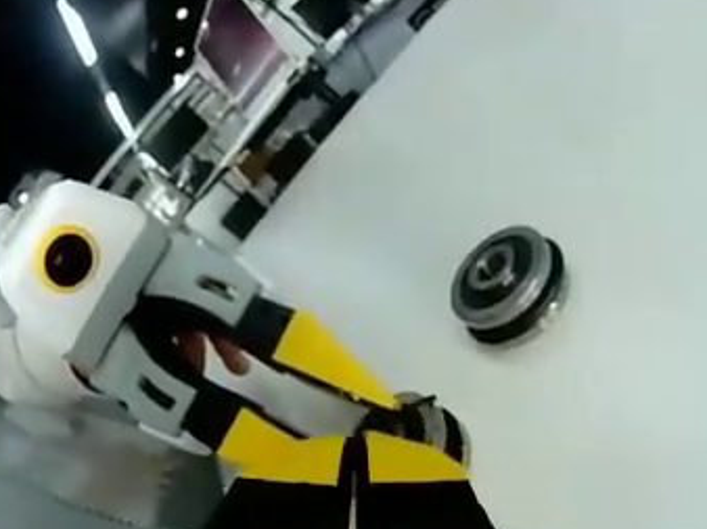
**how far is it the surface at (x=553, y=440) to the surface at (x=306, y=354)**
around 3.4 inches

**Next: depth of the surface at (x=306, y=13) minus depth of the surface at (x=553, y=440).**
around 84.9 inches

**Quick one: depth of the surface at (x=674, y=312)?**
around 4.0 inches

**dist the surface at (x=306, y=13) to the surface at (x=65, y=205)?**
around 100.9 inches

**Compare the depth of the surface at (x=65, y=205) and the surface at (x=561, y=509). Which is farther?**
the surface at (x=65, y=205)

**Can you tell me which is farther away, the surface at (x=482, y=72) or the surface at (x=306, y=354)?**
the surface at (x=482, y=72)

